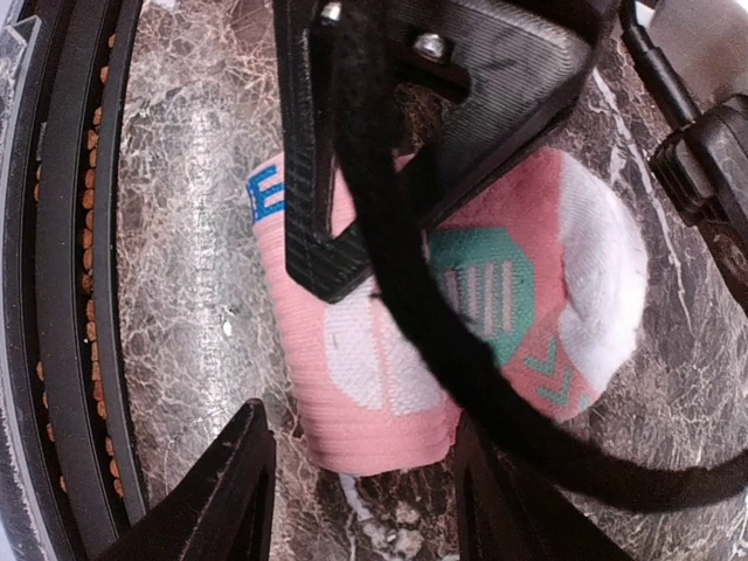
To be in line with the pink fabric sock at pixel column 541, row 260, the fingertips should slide 5.5 cm to the right.
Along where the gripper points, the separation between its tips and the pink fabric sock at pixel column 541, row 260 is 5.3 cm.
